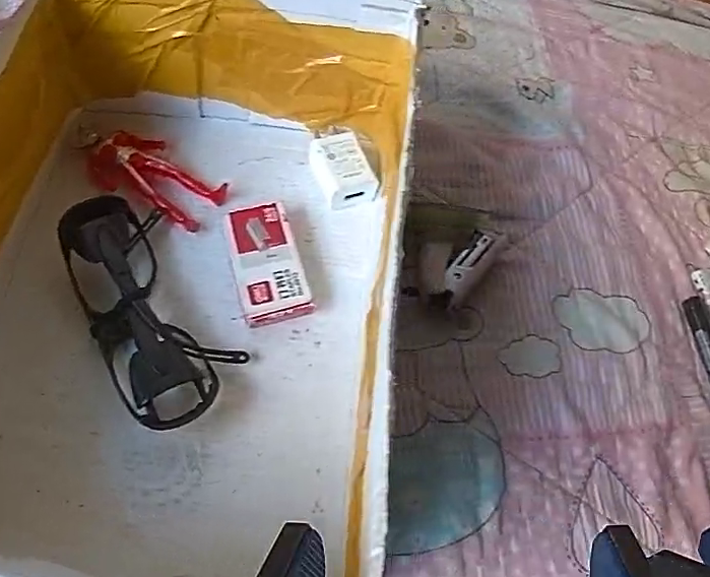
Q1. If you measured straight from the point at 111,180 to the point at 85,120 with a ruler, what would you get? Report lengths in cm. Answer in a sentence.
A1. Between the point at 111,180 and the point at 85,120, the distance is 6.0 cm.

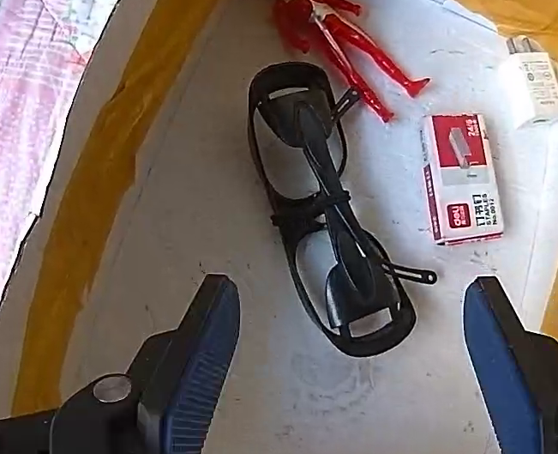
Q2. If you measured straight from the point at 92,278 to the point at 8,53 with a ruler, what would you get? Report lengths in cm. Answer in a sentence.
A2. Between the point at 92,278 and the point at 8,53, the distance is 14.8 cm.

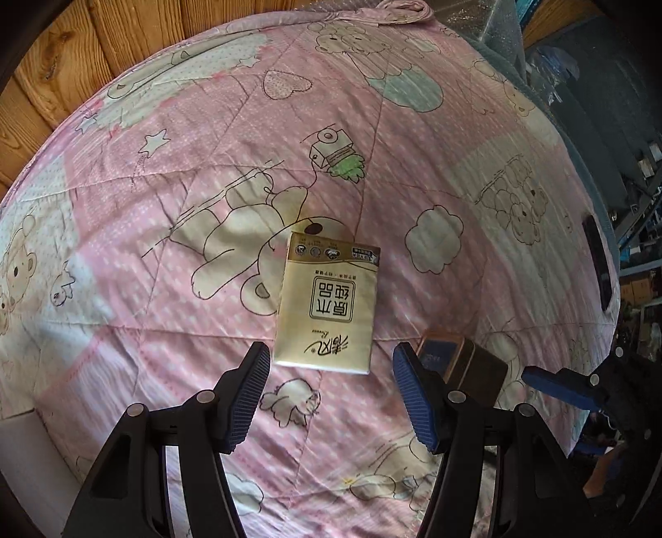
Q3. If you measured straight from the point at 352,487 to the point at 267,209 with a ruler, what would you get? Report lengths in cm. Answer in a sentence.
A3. Between the point at 352,487 and the point at 267,209, the distance is 20.9 cm.

